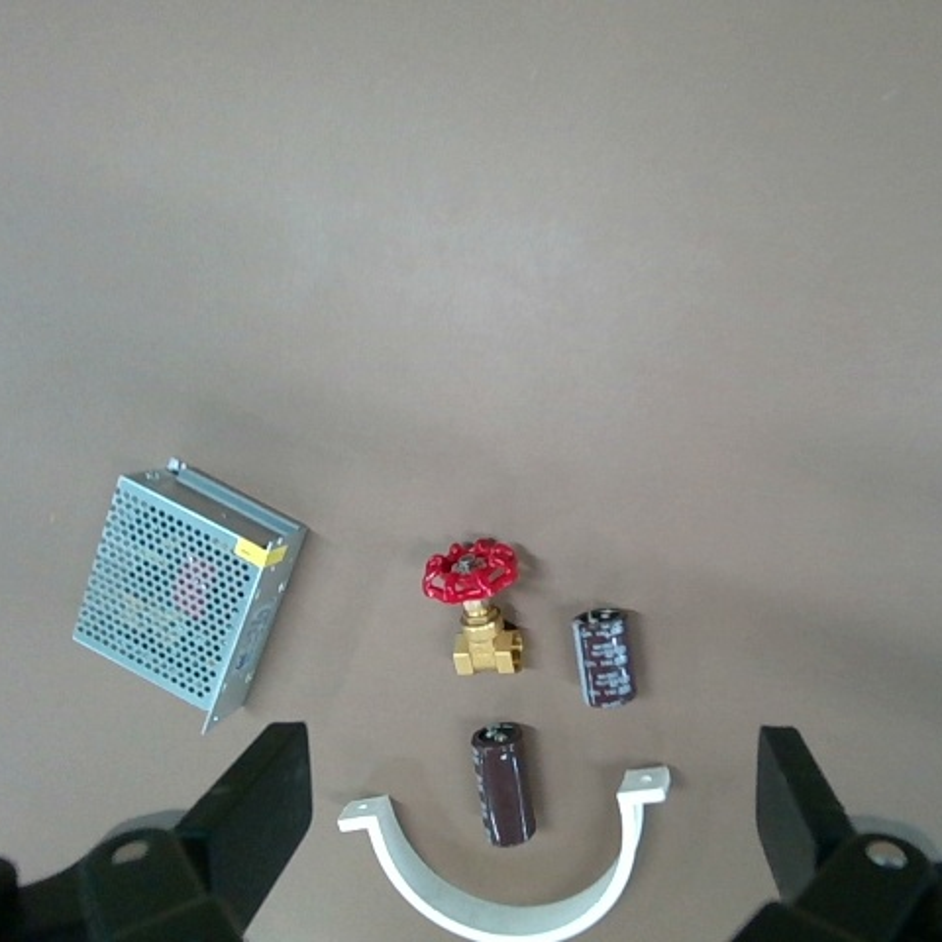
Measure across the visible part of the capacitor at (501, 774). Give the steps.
Real size: about 6.6 cm
Endpoints: (495, 725), (511, 844)
Size in the image = sqrt((511 - 495)^2 + (844 - 725)^2) = 120 px
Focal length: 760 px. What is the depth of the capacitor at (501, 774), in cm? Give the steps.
Depth = focal length * real size / size in the image = 760 * 6.6 / 120 = 41.8 cm
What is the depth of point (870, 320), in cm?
37.7
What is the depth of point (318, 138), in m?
0.415
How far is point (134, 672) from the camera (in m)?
0.447
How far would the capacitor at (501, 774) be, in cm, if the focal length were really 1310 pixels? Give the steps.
Depth = focal length * real size / size in the image = 1310 * 6.6 / 120 = 72.0 cm
